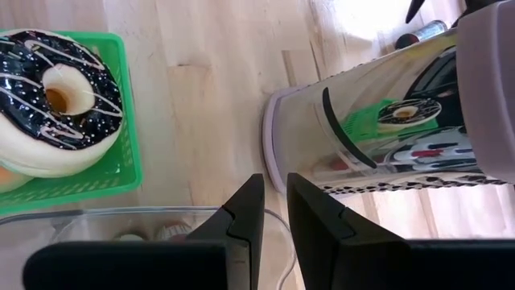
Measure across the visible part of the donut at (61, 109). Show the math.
True span ≈ 8.5 cm
Edge pixels: (61, 35), (61, 176)
Span in the image = 176 - 35 = 141 px
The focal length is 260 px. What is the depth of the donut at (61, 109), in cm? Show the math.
Distance from the camera = focal length * true span / span in the image = 260 * 8.5 / 141 = 15.7 cm
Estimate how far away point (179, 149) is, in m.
0.250
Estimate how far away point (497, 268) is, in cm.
3.6
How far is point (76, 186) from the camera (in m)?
0.182
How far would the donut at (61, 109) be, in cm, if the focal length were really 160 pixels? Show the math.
Distance from the camera = focal length * true span / span in the image = 160 * 8.5 / 141 = 9.6 cm
